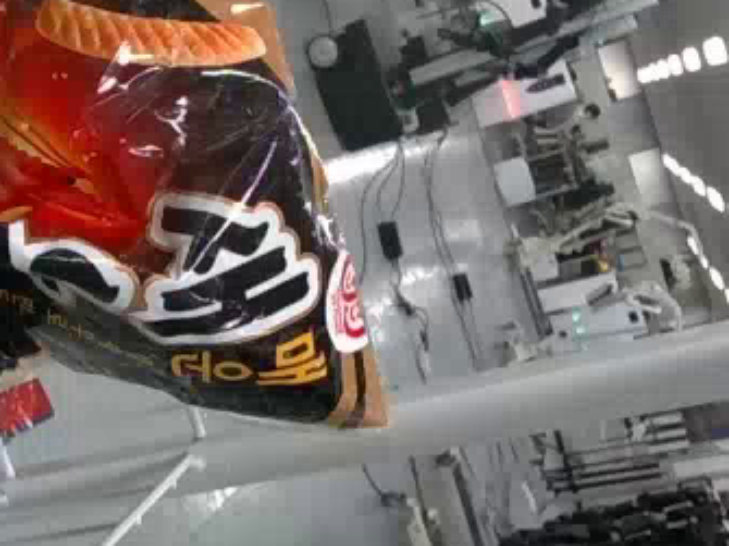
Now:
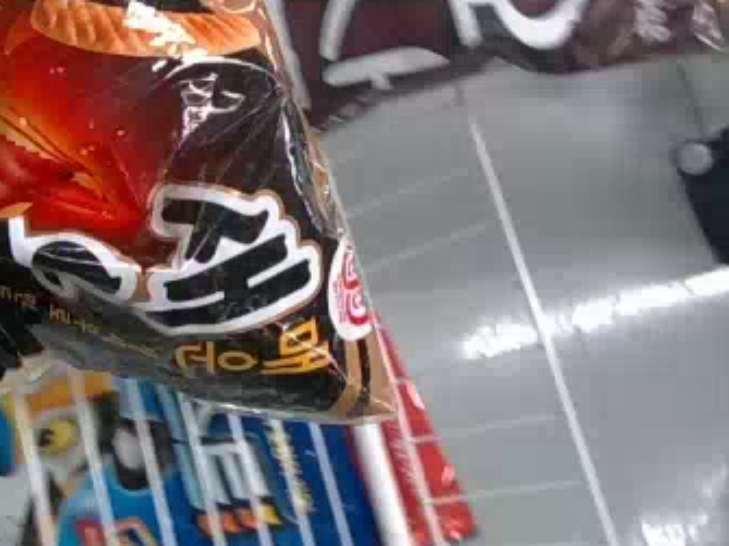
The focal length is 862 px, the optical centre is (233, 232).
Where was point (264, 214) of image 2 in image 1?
moved
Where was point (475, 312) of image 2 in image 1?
hidden
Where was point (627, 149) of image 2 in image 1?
hidden
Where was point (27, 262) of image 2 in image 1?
moved
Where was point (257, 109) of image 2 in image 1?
moved
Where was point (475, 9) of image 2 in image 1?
out of view
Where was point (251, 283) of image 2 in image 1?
moved
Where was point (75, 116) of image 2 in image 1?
moved
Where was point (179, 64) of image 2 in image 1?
moved
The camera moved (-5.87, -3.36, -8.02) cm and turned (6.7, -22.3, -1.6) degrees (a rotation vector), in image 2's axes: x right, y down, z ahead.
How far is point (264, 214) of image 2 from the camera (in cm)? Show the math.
Match in image 1: it moved, so can't triangulate
Depth by eye ~ 17.4 cm
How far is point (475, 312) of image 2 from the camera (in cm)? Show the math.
Match in image 1: hidden, so can't triangulate
Depth by eye ~ 226.9 cm
